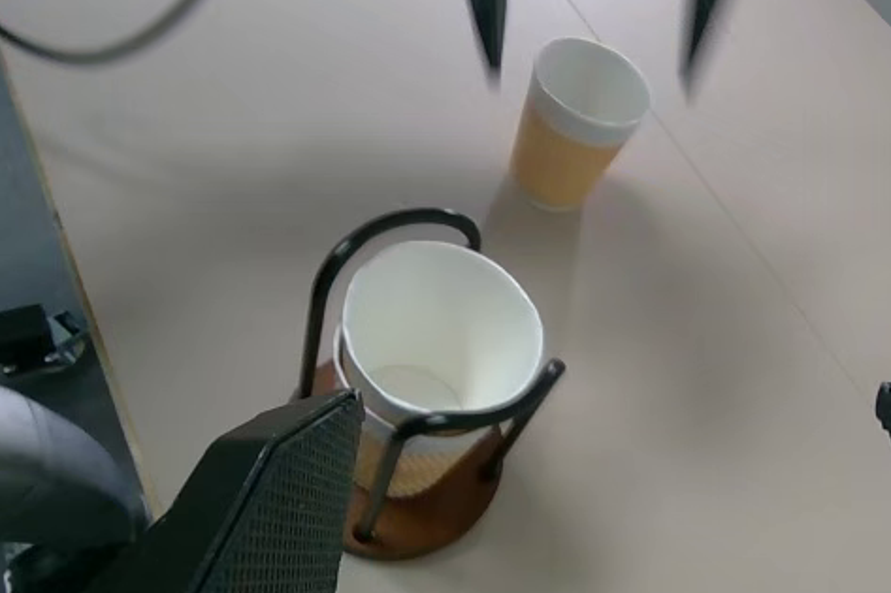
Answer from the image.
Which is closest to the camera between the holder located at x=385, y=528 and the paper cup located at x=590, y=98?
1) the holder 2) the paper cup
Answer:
1
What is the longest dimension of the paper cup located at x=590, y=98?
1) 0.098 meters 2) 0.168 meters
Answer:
1
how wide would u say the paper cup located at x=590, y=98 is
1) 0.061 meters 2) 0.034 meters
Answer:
1
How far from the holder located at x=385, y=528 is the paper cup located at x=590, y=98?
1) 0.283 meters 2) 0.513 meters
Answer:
1
